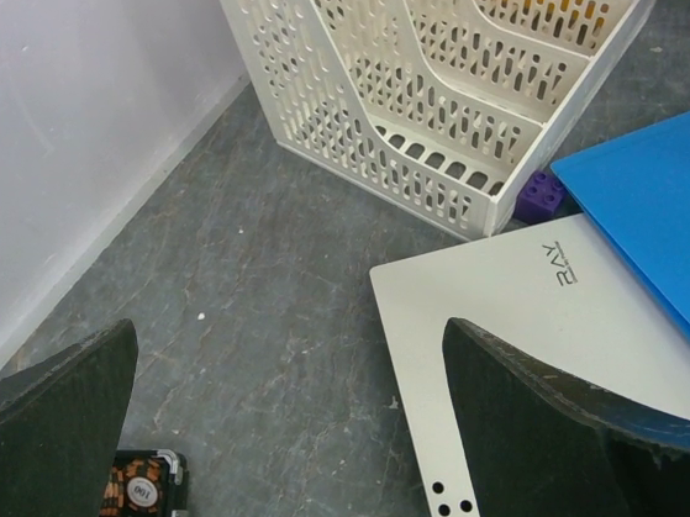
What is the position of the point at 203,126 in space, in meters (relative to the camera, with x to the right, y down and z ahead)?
(-0.169, -0.157, 0.622)

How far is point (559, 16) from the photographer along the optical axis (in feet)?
1.793

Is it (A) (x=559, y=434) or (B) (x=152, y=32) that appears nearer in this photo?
(A) (x=559, y=434)

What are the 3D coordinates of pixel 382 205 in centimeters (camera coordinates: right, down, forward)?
(3.6, -5.3, 54.3)

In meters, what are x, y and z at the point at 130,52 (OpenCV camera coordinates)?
(-0.217, -0.208, 0.520)

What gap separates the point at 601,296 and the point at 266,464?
0.304 m

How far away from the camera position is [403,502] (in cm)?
42.4

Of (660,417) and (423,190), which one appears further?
(423,190)

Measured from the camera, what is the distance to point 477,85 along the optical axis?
1.906ft

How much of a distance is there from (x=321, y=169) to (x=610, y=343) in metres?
0.315

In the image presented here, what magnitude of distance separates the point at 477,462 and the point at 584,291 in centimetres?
34.9

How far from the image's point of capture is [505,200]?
0.450m

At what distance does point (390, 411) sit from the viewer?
0.455 meters

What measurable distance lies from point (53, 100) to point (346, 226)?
0.302 metres

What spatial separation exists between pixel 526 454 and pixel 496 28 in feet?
1.659

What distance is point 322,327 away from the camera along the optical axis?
0.495m

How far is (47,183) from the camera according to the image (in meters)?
0.507

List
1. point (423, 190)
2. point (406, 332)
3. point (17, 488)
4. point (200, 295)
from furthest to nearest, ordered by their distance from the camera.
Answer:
point (200, 295) > point (423, 190) > point (406, 332) > point (17, 488)

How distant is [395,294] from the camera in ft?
1.514

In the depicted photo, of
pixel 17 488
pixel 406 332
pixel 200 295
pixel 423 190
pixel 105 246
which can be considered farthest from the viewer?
pixel 105 246

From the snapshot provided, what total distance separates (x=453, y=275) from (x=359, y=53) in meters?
0.299

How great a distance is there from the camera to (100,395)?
0.115m

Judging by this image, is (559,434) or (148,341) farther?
(148,341)
